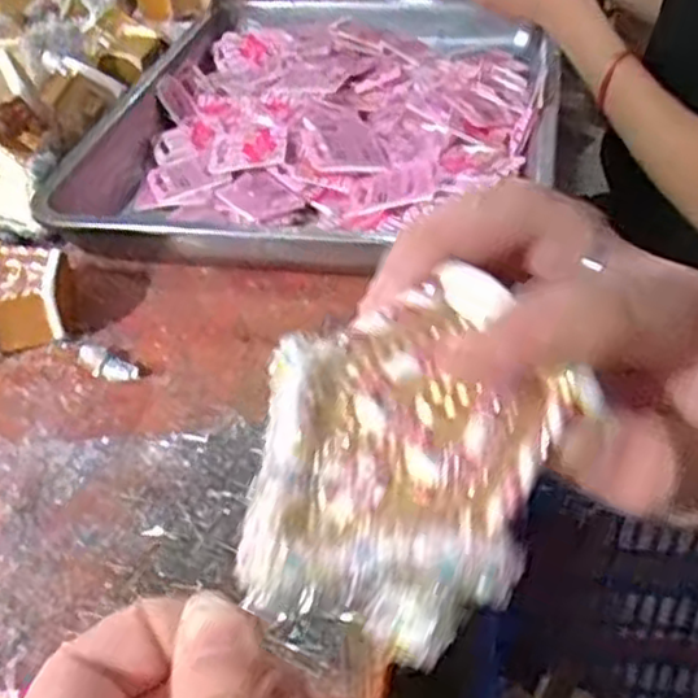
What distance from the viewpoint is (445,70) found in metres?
0.801

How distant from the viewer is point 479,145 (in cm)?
68.6

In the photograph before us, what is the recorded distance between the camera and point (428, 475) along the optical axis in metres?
0.191

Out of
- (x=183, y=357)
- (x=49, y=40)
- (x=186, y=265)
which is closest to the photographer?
(x=183, y=357)

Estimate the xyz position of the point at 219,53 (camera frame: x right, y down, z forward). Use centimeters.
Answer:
(-12.2, -27.9, 84.8)

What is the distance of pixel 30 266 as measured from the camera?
1.790ft

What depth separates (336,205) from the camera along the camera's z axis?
0.655 meters

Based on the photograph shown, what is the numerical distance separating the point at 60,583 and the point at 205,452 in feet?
0.320

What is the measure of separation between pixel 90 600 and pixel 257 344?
0.195 metres

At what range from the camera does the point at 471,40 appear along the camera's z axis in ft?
2.834

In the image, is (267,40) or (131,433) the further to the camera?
(267,40)

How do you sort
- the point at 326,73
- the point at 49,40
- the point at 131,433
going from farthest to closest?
the point at 326,73
the point at 49,40
the point at 131,433

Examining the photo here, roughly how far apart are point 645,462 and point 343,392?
69 millimetres

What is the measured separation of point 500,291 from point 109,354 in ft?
1.215

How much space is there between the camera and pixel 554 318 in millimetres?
188

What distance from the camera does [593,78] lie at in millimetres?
746

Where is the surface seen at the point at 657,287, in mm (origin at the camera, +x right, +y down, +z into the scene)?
(74, -15, 221)

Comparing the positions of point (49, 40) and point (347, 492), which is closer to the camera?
point (347, 492)

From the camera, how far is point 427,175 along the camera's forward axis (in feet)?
2.095

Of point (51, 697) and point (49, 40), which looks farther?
point (49, 40)

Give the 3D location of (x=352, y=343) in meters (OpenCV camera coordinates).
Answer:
(0.001, -0.001, 0.202)

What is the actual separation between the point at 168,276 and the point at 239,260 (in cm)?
5.0

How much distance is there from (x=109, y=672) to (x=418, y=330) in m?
0.101
